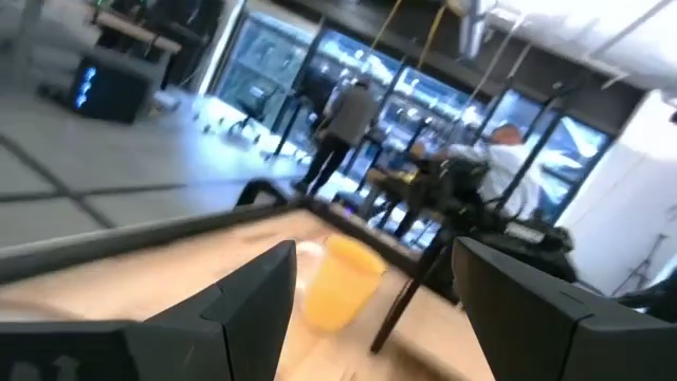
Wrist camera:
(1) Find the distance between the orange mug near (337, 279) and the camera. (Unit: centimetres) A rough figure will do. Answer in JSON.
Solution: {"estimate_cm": 40}
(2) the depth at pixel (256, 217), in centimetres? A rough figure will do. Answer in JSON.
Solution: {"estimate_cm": 64}
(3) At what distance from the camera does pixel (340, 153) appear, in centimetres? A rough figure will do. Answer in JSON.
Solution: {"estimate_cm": 335}
